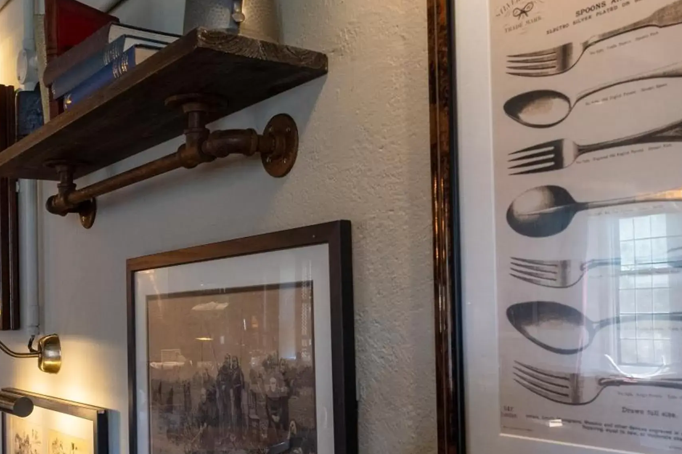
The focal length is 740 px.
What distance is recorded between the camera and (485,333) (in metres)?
0.72

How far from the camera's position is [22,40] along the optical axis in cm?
179

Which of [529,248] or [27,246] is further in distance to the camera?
[27,246]

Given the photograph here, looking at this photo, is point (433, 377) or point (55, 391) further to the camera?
point (55, 391)

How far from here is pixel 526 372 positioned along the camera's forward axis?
2.26 ft

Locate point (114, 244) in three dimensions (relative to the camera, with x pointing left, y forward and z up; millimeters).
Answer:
(431, 1388, -33)

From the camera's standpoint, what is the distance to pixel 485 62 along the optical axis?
756mm

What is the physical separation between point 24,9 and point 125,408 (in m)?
1.01

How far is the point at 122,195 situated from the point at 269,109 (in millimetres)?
459

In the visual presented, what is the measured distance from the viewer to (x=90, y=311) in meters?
1.47

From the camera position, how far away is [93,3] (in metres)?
1.49

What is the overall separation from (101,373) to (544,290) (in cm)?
100

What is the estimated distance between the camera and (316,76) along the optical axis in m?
0.95

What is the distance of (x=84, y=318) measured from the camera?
1.49 m

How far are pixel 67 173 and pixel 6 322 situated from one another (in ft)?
1.79

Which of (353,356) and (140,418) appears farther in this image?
(140,418)

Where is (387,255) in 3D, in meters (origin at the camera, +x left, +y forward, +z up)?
(-0.05, 0.85, -0.03)

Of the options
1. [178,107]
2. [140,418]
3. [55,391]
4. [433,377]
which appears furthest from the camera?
[55,391]

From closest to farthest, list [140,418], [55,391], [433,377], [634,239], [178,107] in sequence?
[634,239], [433,377], [178,107], [140,418], [55,391]

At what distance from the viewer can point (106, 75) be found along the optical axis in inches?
42.1

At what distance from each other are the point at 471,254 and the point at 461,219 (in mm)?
37

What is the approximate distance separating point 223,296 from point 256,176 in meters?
0.18

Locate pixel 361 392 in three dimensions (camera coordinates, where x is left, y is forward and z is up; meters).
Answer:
(-0.02, 0.86, -0.20)
